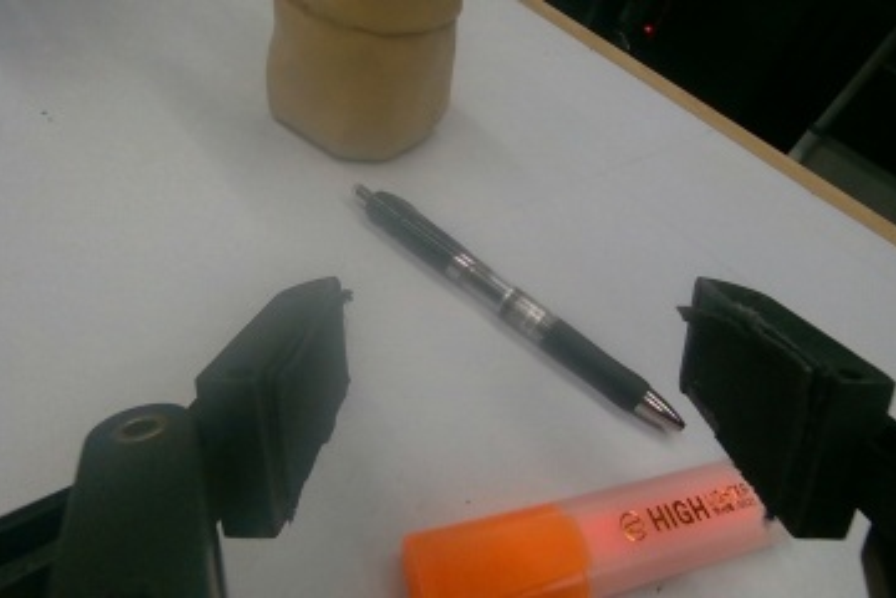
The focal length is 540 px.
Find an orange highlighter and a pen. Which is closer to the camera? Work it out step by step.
Orange highlighter: pixel (596, 544), depth ≈ 13.1 cm
Pen: pixel (394, 215), depth ≈ 20.9 cm
Compare the depths: 13.1 < 20.9
Closer: orange highlighter
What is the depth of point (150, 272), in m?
0.17
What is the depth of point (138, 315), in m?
0.16
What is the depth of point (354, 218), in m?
0.21
